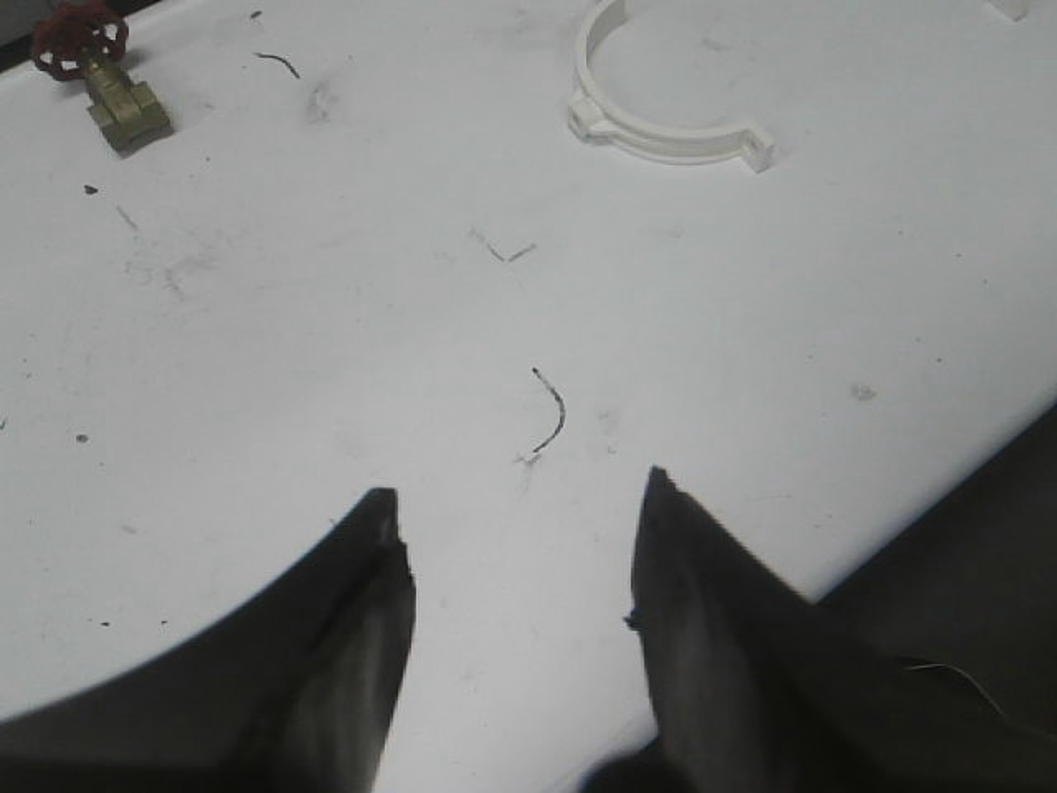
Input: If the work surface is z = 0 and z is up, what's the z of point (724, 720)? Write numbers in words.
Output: twenty-four centimetres
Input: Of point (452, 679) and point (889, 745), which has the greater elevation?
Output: point (889, 745)
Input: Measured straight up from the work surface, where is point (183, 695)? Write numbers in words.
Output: twenty-seven centimetres
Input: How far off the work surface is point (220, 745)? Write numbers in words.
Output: twenty-seven centimetres
